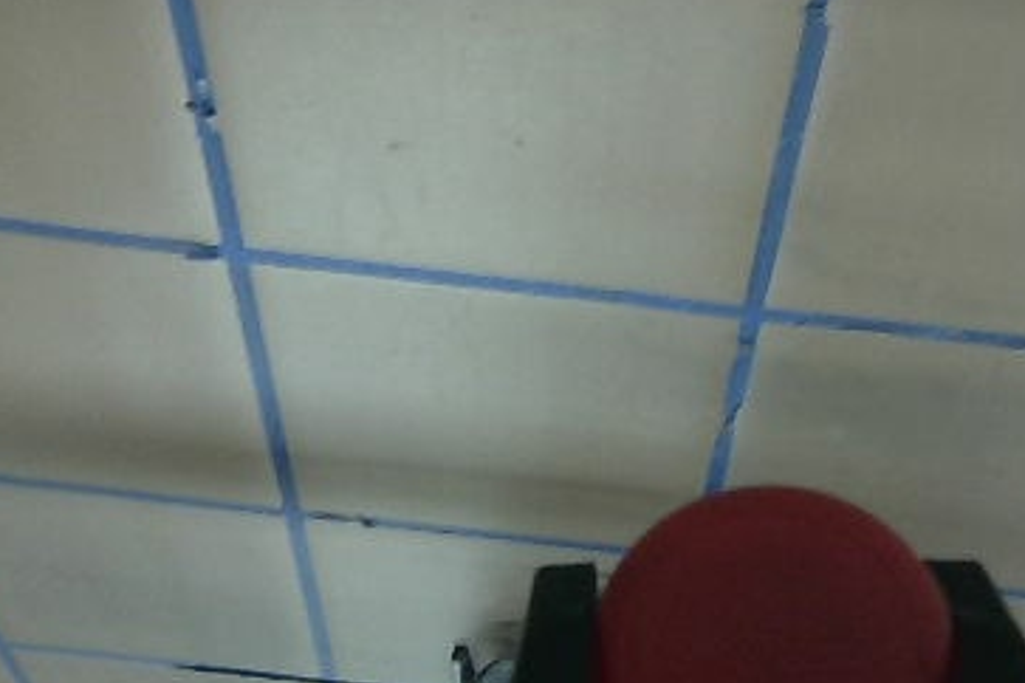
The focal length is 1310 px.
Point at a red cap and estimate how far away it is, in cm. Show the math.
Position in the image: (775, 636)
Edges: (600, 664), (950, 664)
Size in pixels = 950 - 600 = 350 px
Actual size ≈ 3.5 cm
Distance = focal length × actual size / size in pixels = 1310 × 3.5 / 350 = 13.1 cm
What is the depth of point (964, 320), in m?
0.60
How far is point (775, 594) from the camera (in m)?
0.13
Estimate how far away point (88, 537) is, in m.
0.81
